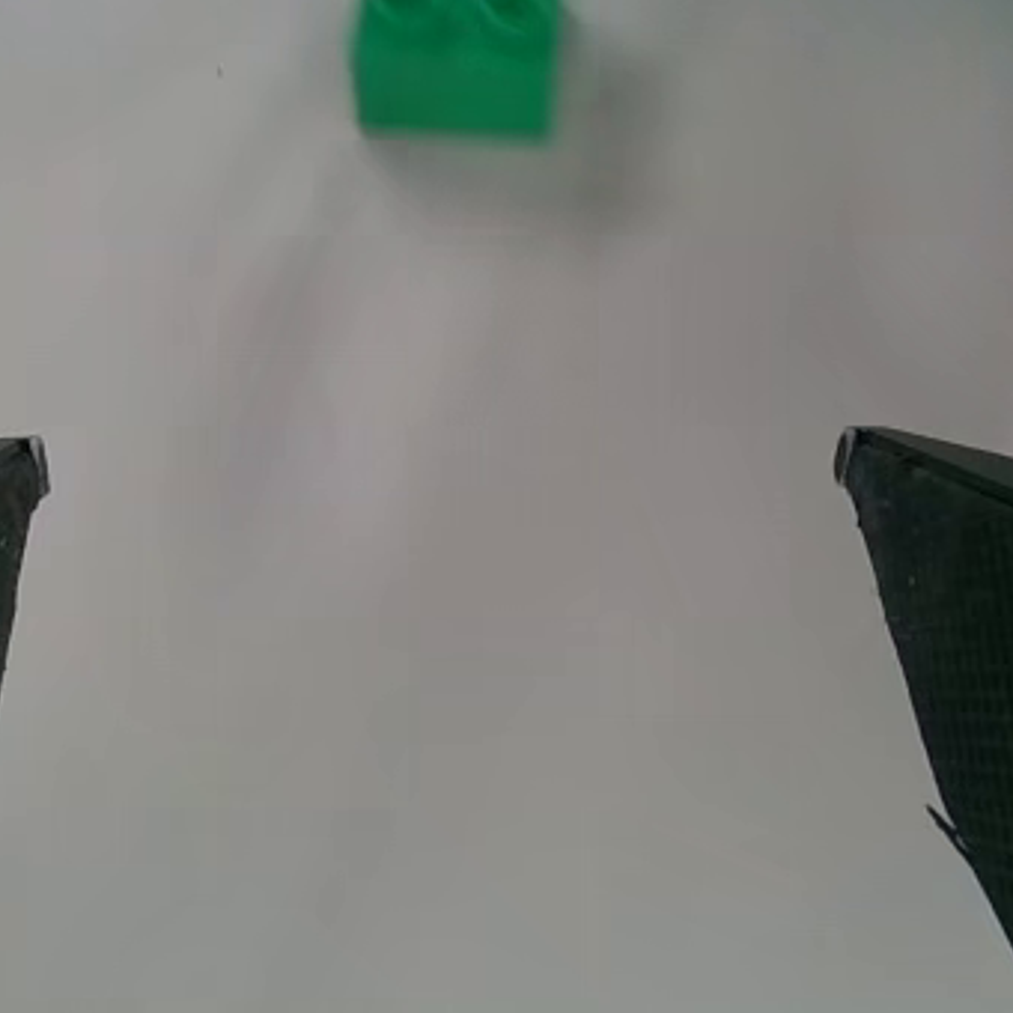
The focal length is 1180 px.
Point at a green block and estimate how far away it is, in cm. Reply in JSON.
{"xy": [457, 22], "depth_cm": 17.4}
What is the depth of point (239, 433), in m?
0.177
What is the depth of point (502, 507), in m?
0.167
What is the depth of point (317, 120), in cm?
20.1
